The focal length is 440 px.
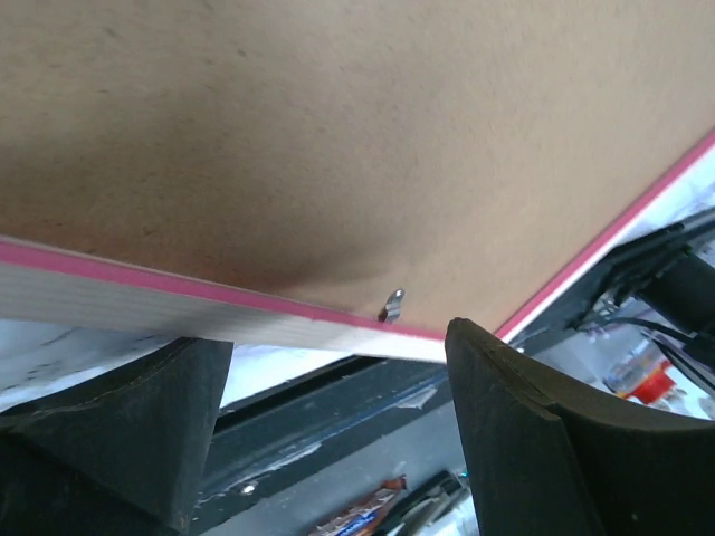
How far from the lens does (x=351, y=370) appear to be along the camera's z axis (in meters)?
0.24

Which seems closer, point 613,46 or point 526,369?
point 526,369

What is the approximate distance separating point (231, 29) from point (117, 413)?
0.245ft

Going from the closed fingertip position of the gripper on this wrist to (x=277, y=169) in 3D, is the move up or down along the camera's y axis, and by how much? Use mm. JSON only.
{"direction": "up", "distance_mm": 45}

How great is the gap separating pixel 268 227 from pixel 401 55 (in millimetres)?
57

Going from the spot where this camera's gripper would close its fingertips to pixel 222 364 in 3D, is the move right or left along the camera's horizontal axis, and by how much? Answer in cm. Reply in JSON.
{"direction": "left", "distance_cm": 3.6}

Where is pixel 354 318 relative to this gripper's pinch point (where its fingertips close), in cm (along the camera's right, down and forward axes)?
(0.4, 0.0, 3.0)

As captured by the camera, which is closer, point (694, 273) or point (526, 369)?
point (526, 369)

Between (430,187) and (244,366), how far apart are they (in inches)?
4.02

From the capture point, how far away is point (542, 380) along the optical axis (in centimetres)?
8.9

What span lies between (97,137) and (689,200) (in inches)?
16.36

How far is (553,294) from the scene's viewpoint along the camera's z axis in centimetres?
27.6

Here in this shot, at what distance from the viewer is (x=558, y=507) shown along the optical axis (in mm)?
70

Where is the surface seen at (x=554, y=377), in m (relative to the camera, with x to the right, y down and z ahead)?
(0.041, 0.022, 0.091)

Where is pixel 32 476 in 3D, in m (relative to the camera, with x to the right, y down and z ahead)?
(-0.043, 0.027, 0.057)

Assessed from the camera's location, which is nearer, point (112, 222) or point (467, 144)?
point (112, 222)

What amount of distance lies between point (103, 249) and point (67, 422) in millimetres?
51

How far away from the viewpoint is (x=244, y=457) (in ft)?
0.80

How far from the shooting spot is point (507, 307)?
0.890ft

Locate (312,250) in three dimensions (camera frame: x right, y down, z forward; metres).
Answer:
(-0.015, -0.007, 0.141)

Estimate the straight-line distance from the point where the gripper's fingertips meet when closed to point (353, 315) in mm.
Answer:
31

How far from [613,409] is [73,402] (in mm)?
93

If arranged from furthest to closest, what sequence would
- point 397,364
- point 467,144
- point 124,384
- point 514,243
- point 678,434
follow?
1. point 397,364
2. point 514,243
3. point 467,144
4. point 124,384
5. point 678,434

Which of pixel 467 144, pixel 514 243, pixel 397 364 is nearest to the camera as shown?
pixel 467 144

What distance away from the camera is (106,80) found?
0.262 ft

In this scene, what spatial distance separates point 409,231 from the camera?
0.529 feet

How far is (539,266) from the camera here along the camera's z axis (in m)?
0.25
